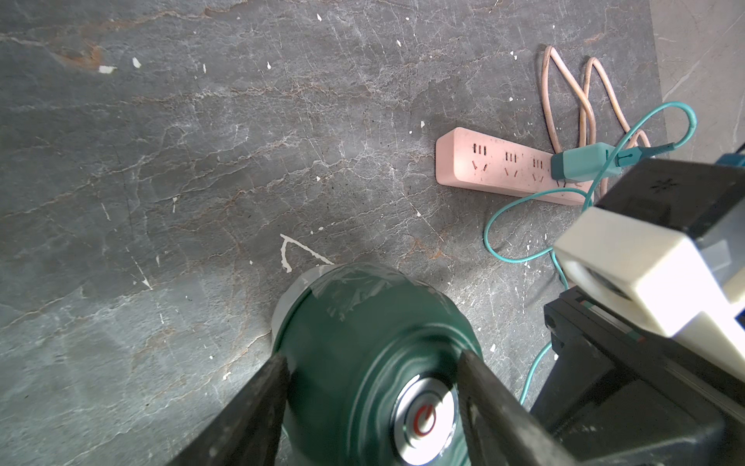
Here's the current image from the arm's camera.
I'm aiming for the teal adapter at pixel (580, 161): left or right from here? From what I can see, right.
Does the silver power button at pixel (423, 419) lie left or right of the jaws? Hmm, right.
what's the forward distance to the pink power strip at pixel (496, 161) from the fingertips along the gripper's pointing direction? Something like 17.5 centimetres.
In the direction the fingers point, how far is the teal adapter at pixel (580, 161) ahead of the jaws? About 18.9 centimetres, forward only.
